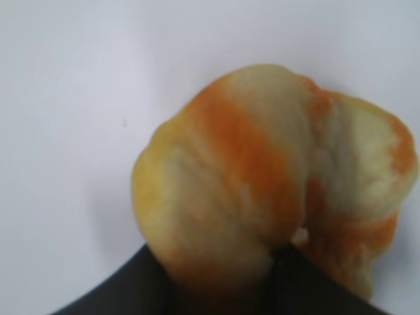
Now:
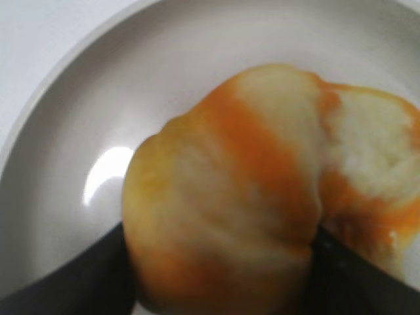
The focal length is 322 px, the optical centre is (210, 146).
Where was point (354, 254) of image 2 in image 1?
on the gripper
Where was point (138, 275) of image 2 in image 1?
on the gripper
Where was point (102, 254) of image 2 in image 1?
on the gripper
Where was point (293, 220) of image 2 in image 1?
on the gripper
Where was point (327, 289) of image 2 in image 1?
on the gripper
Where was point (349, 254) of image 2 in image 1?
on the gripper
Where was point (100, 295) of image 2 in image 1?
on the gripper
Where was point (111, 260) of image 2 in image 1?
on the gripper
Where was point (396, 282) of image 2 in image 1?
on the gripper
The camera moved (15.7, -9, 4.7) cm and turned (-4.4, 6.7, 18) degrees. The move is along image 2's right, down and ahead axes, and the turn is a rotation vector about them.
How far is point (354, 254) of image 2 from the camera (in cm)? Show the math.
Match in image 1: it moves with the camera, so can't triangulate
Depth by eye ≈ 8.6 cm
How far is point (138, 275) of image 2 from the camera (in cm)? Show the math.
Match in image 1: it moves with the camera, so can't triangulate
Depth by eye ≈ 9.0 cm
